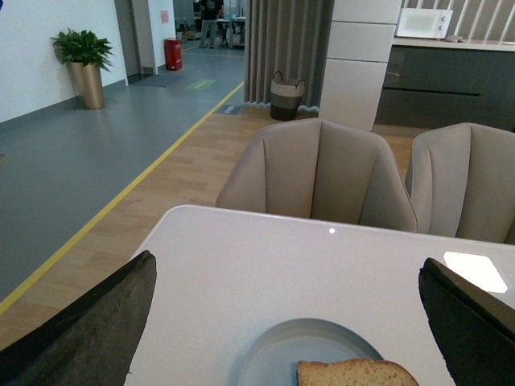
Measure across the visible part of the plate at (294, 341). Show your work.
Physical size ≈ 16.0 cm
Edges: (241, 368), (355, 333)
Apparent size = √((355 - 241)² + (368 - 333)²) = 119 px
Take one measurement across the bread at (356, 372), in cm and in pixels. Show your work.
Physical size ≈ 12.4 cm
Edges: (297, 372), (407, 372)
Apparent size = 407 - 297 = 110 px
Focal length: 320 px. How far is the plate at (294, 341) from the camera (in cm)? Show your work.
Distance from the camera = focal length · physical size / apparent size = 320 · 16.0 / 119 = 43.0 cm
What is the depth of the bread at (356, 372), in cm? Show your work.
Distance from the camera = focal length · physical size / apparent size = 320 · 12.4 / 110 = 36.1 cm
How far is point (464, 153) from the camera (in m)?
0.832
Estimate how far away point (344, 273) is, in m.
0.592
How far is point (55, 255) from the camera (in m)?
1.606
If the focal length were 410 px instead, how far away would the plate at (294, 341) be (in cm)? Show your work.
Distance from the camera = focal length · physical size / apparent size = 410 · 16.0 / 119 = 55.1 cm
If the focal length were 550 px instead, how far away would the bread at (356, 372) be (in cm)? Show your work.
Distance from the camera = focal length · physical size / apparent size = 550 · 12.4 / 110 = 62.0 cm
